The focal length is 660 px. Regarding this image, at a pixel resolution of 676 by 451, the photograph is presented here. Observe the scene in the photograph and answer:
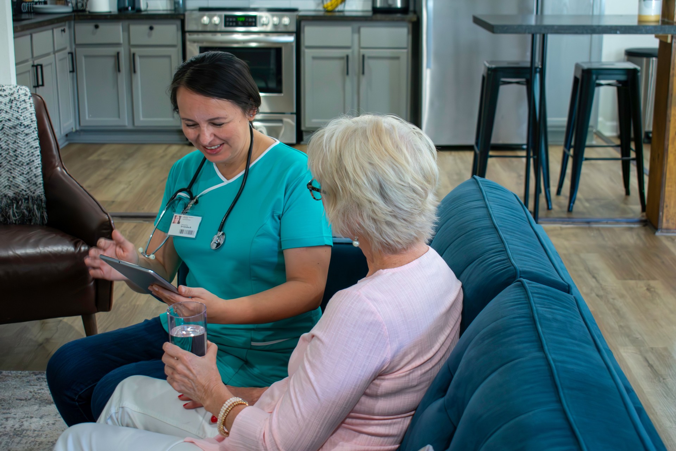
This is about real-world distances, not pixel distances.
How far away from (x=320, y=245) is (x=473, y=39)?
4.10 metres

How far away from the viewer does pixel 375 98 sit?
5.31m

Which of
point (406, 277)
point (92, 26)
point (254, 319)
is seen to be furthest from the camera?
point (92, 26)

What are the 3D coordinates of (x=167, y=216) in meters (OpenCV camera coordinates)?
(-0.42, -0.02, 1.63)

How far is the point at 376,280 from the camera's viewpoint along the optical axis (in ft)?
3.35

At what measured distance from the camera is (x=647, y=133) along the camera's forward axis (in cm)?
536

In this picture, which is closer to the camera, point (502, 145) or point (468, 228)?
point (468, 228)

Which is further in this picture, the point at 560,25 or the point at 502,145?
the point at 502,145

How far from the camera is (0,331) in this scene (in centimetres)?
252

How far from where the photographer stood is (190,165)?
5.36 ft

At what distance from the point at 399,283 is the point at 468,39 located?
4.45 metres

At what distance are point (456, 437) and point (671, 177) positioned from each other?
3059 millimetres

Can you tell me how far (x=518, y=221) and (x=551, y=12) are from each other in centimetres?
411

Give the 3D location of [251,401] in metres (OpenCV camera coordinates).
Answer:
(-0.18, 0.36, 1.34)

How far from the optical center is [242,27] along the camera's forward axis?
512 cm

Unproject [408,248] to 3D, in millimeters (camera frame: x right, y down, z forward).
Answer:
(119, 39, 1107)

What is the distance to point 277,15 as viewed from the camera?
16.8 ft

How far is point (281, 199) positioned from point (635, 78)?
9.54 feet

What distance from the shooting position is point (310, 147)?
117 centimetres

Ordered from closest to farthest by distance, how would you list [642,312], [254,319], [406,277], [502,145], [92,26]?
[406,277]
[254,319]
[642,312]
[502,145]
[92,26]

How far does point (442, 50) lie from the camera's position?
16.8 ft

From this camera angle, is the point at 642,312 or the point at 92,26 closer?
the point at 642,312

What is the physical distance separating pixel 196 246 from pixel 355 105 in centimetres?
402
